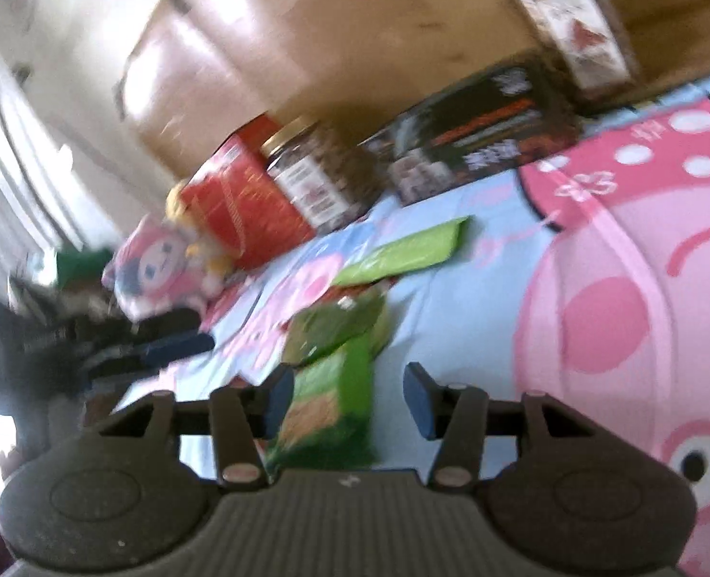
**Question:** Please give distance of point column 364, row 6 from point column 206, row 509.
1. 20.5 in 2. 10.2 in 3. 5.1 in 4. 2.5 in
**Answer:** 1.

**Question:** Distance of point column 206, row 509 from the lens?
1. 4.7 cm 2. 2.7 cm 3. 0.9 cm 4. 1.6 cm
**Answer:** 1.

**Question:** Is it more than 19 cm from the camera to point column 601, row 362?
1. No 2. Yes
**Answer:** 1.

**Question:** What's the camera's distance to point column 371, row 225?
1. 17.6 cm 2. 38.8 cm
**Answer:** 2.

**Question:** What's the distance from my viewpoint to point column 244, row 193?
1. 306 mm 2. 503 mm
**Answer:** 2.

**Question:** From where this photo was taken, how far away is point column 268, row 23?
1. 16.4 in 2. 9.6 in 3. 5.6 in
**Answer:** 1.

